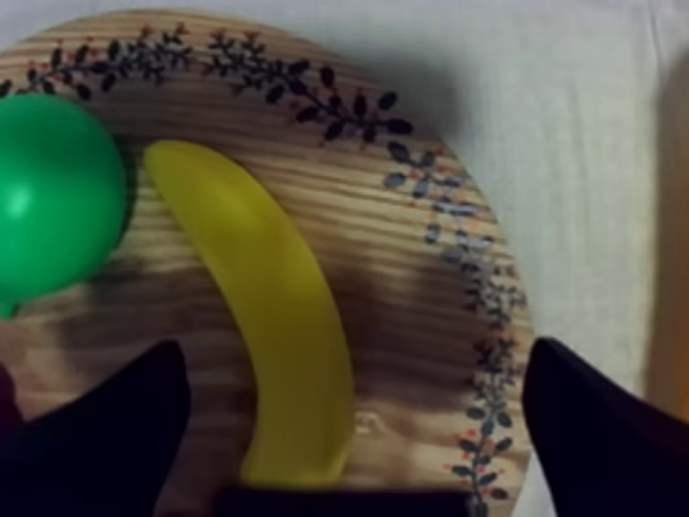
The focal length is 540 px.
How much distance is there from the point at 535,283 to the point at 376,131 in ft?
0.280

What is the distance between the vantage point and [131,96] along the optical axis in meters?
0.172

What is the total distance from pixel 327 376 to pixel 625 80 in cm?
17.0

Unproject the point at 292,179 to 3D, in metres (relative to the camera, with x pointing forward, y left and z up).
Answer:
(0.180, 0.018, 0.027)

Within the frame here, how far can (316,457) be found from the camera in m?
0.164

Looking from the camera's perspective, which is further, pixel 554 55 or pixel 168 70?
pixel 554 55

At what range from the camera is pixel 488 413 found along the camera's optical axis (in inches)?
7.50

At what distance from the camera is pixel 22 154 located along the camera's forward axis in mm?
126

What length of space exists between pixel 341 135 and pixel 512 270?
7.6 centimetres

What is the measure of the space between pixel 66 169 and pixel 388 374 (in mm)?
128

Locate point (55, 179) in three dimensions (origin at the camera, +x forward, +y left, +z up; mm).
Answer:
(132, 80, 22)

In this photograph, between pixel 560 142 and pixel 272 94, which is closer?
pixel 272 94

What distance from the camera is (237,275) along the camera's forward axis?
15.4 cm

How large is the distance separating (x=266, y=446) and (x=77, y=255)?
0.083 meters

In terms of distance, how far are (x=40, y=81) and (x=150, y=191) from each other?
6.2cm

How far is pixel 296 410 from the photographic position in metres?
0.160

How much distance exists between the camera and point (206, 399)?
19.0 centimetres

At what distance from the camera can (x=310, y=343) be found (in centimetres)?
15.8

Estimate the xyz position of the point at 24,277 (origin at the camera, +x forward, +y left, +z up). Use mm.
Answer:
(138, 95, -5)

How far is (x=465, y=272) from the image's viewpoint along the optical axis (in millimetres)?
185

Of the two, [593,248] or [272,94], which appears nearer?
[272,94]
